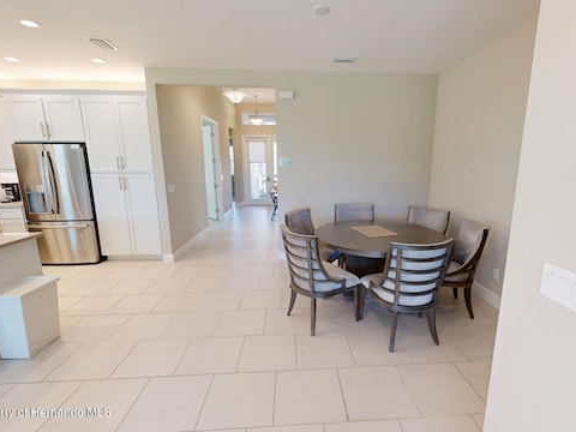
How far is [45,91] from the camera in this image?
4.06m

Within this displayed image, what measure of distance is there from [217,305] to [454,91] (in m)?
3.75

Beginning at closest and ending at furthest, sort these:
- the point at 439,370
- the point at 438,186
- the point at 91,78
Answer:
the point at 439,370 < the point at 438,186 < the point at 91,78

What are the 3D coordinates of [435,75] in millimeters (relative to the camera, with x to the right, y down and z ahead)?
(2023, -1929, 3857)

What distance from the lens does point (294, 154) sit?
413 centimetres

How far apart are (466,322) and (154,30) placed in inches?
154

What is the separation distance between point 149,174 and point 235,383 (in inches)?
128

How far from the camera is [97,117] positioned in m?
4.13

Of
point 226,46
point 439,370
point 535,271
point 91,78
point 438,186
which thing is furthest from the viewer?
point 91,78

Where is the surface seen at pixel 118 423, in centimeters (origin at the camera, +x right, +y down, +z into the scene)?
(-95, 118, 176)

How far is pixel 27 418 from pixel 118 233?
290 centimetres

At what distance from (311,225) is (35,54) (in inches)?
145

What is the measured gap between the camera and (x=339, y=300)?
10.1 feet

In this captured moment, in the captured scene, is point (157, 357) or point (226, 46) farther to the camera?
point (226, 46)

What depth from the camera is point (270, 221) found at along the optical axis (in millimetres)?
7138

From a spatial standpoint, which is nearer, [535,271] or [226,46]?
[535,271]

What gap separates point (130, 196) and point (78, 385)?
2.79 m

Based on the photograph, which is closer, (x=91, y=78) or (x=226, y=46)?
(x=226, y=46)

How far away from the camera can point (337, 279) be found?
247cm

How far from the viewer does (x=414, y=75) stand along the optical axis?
387 cm

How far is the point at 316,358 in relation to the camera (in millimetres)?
2183

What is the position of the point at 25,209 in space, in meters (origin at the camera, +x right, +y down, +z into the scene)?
(-3.50, -0.09, 4.25)

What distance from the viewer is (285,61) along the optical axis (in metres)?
3.56
